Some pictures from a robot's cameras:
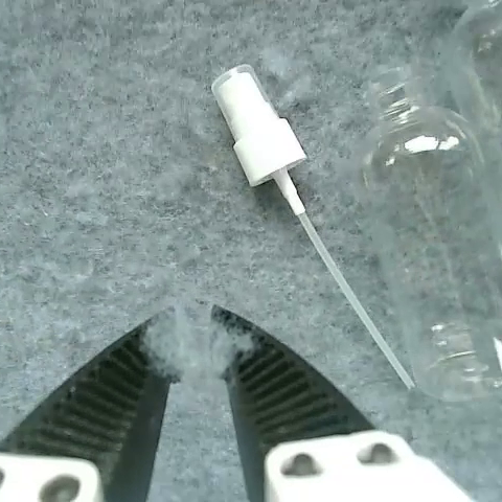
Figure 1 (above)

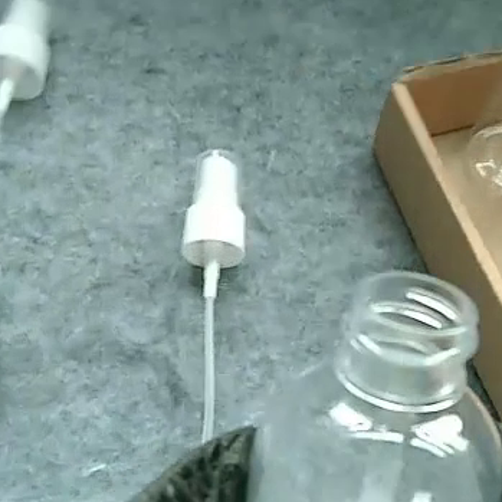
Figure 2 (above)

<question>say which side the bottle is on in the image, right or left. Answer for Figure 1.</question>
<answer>right</answer>
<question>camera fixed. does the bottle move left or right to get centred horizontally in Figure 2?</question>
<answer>left</answer>
